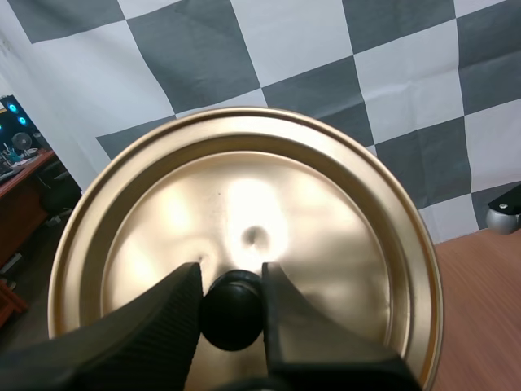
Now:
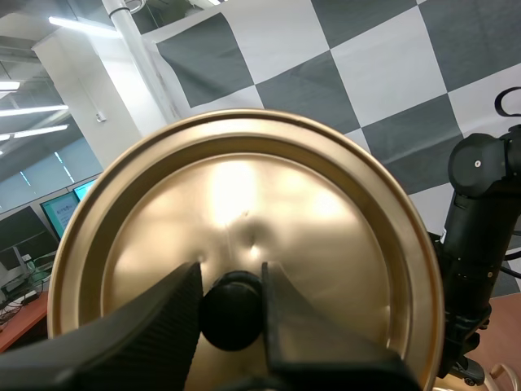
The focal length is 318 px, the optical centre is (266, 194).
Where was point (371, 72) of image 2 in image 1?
[274, 20]
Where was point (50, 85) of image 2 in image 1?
out of view
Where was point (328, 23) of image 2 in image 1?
out of view
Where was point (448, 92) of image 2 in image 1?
[353, 54]
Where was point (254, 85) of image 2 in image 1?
[125, 20]
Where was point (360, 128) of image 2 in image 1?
[260, 88]
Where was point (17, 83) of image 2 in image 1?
out of view
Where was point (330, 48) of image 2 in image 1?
out of view
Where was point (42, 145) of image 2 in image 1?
out of view
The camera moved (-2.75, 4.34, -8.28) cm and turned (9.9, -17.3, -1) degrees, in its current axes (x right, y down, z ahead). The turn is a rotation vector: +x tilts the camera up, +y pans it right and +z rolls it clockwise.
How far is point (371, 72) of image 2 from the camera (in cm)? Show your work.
Same point in image 1: (274, 20)
Lens distortion: small
With the camera's turn undone = (274, 20) rotated by (-9.9, 17.3, 1) degrees = (372, 80)
Shift in y = 80 − 72 = 8 px, too small to triangulate
Depth by eye ≈ 57.6 cm
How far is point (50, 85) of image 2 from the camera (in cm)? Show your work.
Same point in image 1: out of view, so can't triangulate
Depth by eye ≈ 439.1 cm
